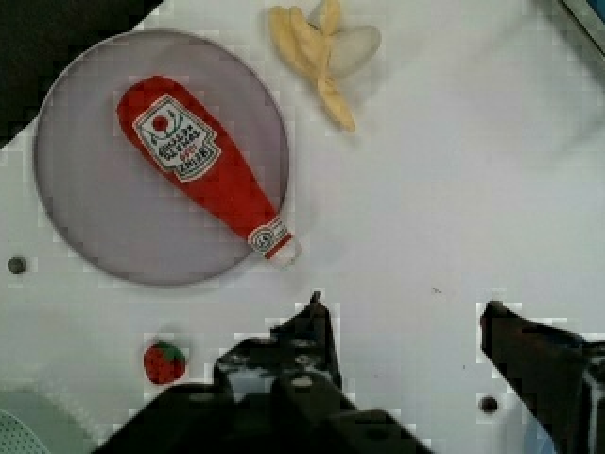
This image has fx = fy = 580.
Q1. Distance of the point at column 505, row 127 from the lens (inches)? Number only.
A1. 23.1

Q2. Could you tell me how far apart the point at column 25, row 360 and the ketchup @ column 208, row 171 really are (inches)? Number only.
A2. 10.2

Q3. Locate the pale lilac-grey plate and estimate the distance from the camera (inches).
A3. column 95, row 199, 21.9 inches

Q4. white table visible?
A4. yep

